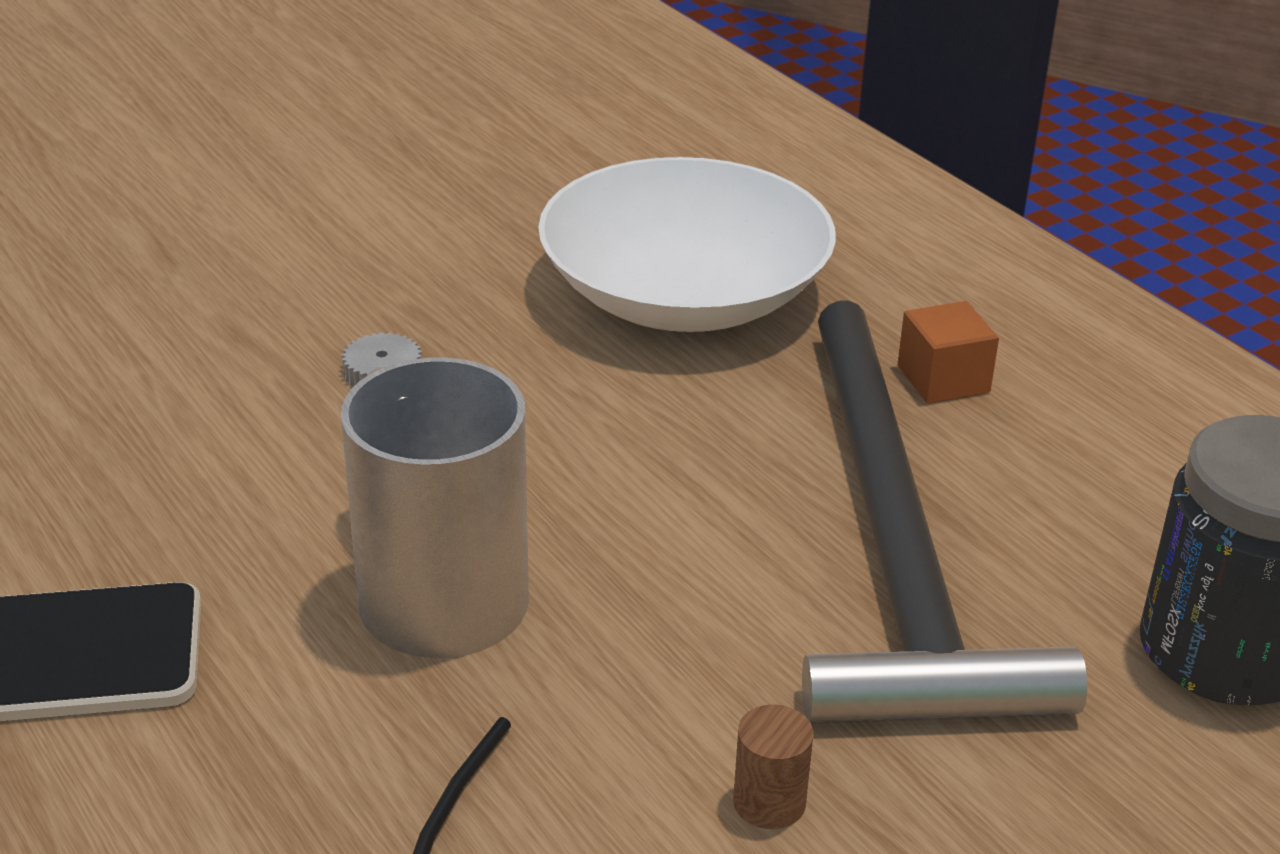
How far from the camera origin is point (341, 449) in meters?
0.89

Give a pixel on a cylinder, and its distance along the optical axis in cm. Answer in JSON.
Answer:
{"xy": [772, 766], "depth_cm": 68.0}

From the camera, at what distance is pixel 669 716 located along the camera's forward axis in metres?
0.75

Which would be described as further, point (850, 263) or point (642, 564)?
point (850, 263)

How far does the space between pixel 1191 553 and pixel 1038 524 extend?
0.419ft

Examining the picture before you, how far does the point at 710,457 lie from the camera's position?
34.93 inches

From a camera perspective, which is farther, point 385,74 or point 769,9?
point 769,9

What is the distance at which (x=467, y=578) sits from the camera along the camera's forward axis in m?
0.75

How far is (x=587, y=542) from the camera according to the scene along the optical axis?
2.737 ft

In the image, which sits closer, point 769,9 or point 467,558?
point 467,558

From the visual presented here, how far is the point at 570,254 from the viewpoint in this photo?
997 millimetres

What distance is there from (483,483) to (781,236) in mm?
349

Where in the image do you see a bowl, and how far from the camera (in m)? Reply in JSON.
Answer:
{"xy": [686, 241], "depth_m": 1.039}

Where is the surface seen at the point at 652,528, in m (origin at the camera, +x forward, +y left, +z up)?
(0.843, -0.006, -0.046)

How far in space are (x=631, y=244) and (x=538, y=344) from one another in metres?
0.10

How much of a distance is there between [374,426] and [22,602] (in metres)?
0.17

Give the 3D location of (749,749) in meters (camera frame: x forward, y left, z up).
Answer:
(0.681, -0.040, -0.118)

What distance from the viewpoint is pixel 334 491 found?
0.86m

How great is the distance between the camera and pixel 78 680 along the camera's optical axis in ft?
2.44
